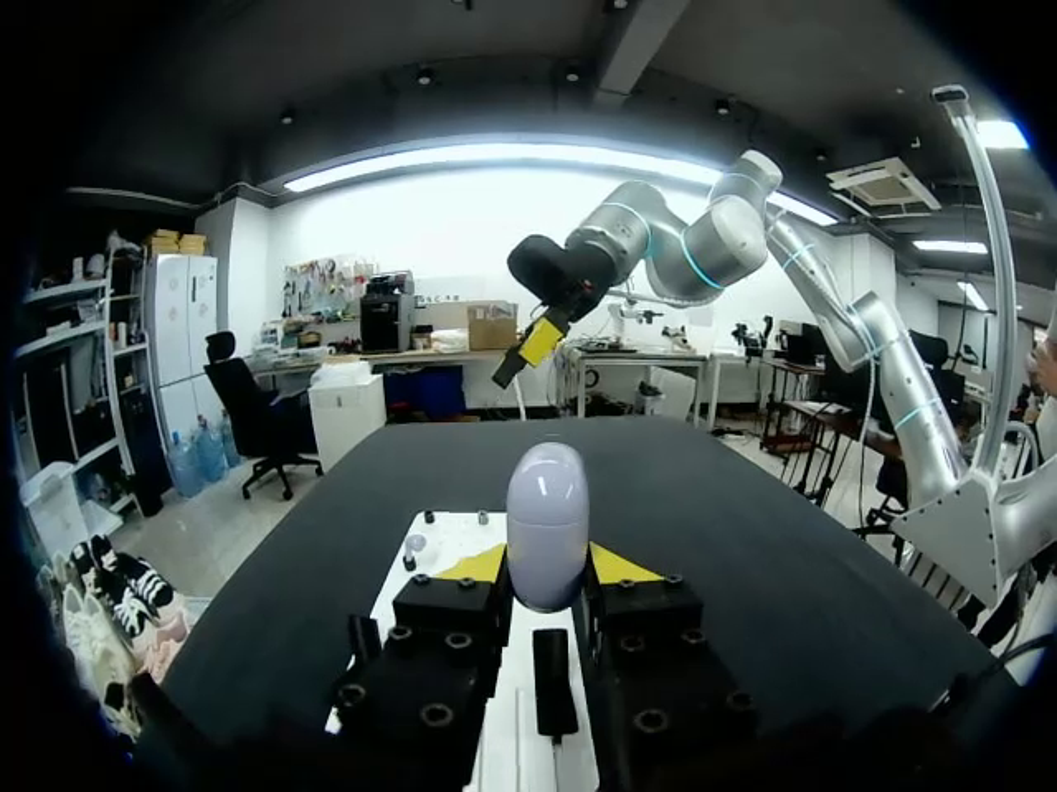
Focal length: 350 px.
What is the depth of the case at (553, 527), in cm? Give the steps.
Real size: about 2.4 cm
Edges: (507, 527), (588, 527)
Size in pixels = 588 - 507 = 81 px
Depth = focal length * real size / size in pixels = 350 * 2.4 / 81 = 10.4 cm
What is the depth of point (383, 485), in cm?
44.1
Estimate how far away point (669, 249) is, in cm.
41.1
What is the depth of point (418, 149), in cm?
204.5
